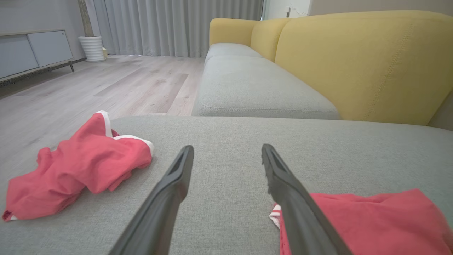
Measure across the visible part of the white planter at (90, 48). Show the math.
Real size ≈ 29.0 cm
Endpoints: (83, 50), (102, 47)
Apparent size = √((102 − 83)² + (50 − 47)²) = 19 px
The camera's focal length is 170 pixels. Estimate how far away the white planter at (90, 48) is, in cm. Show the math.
Depth = focal length × real size / apparent size = 170 × 29.0 / 19 = 259.5 cm
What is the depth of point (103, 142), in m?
0.251
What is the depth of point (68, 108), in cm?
129.8
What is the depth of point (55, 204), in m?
0.195
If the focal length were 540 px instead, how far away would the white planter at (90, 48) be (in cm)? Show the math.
Depth = focal length × real size / apparent size = 540 × 29.0 / 19 = 824.2 cm
